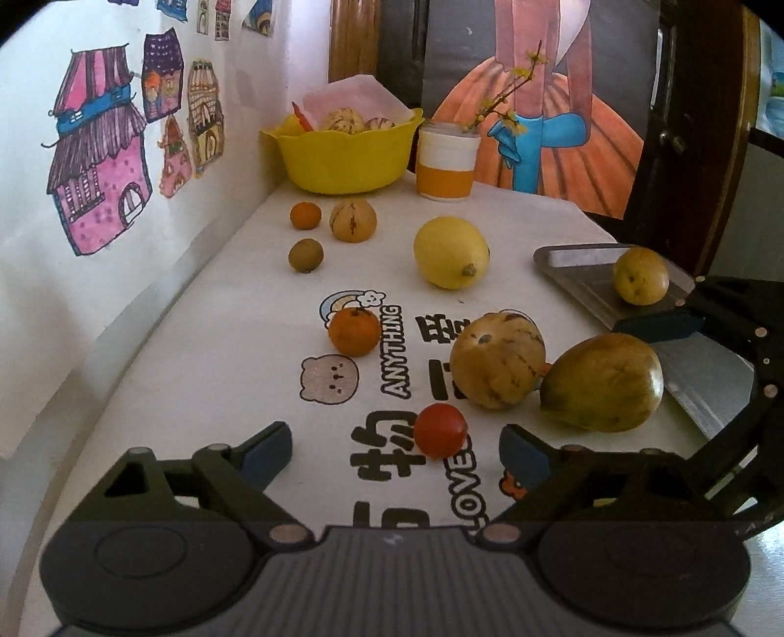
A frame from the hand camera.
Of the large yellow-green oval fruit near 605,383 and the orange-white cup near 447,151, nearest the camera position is the large yellow-green oval fruit.
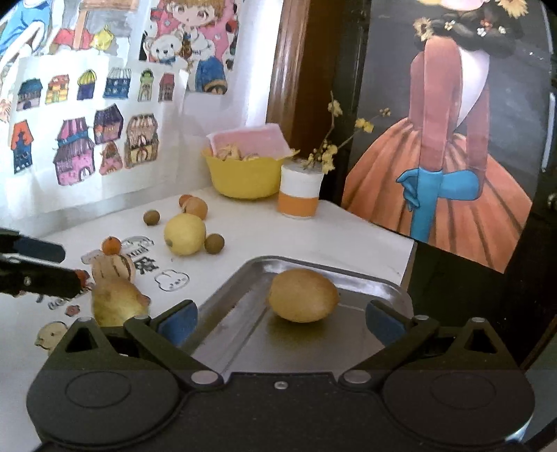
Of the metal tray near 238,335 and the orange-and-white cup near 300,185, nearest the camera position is the metal tray.
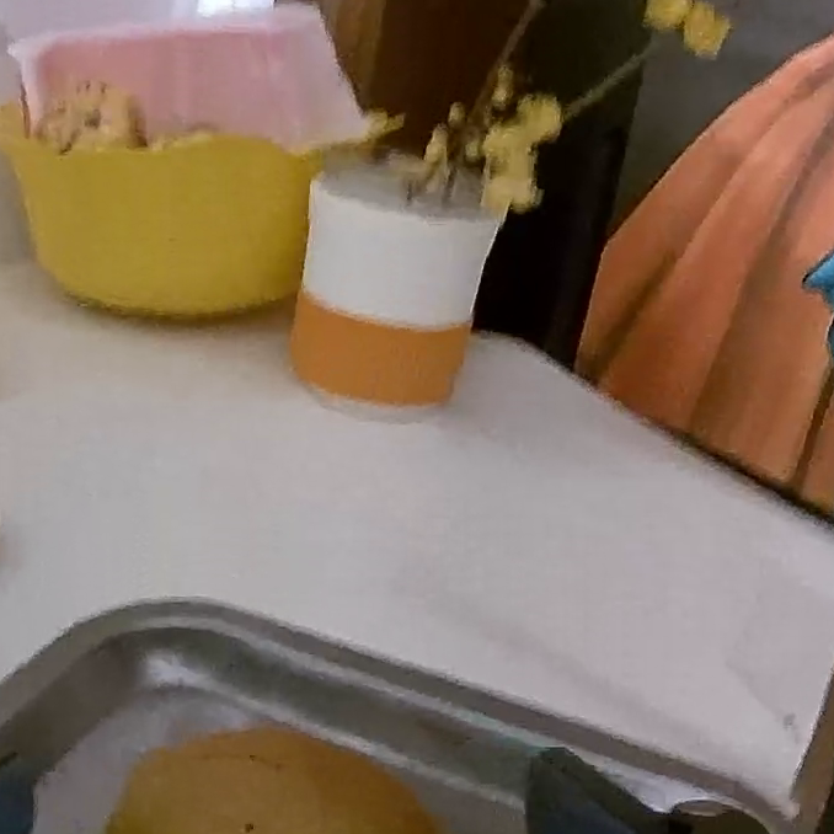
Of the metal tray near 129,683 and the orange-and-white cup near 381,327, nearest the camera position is the metal tray.
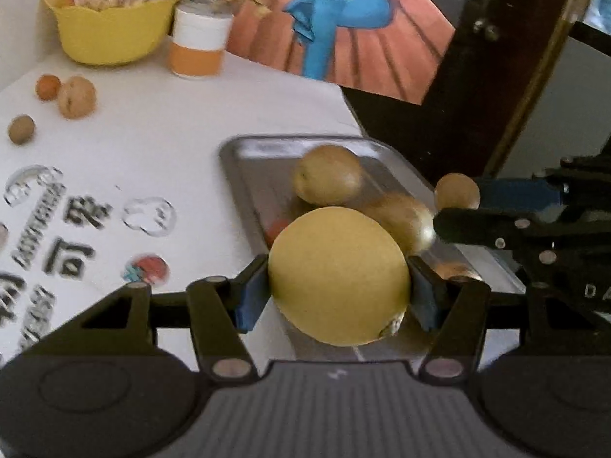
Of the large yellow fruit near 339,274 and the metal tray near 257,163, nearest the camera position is the large yellow fruit.
